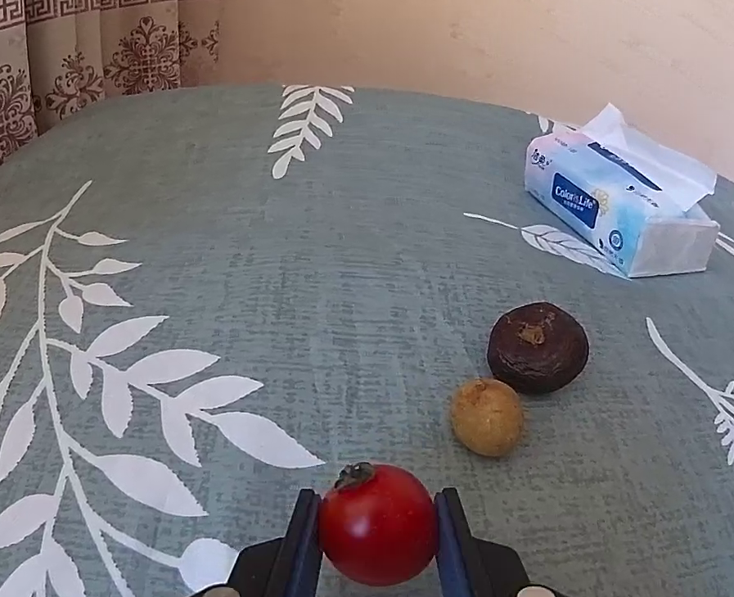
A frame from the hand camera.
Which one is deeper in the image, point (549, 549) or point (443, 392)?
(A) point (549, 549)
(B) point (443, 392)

(B) point (443, 392)

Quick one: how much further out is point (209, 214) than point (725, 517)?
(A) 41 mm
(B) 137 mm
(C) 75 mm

(B) 137 mm

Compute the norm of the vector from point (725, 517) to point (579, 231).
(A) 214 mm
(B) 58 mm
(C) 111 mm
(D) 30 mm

(A) 214 mm

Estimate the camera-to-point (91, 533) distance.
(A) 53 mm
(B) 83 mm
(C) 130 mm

(C) 130 mm

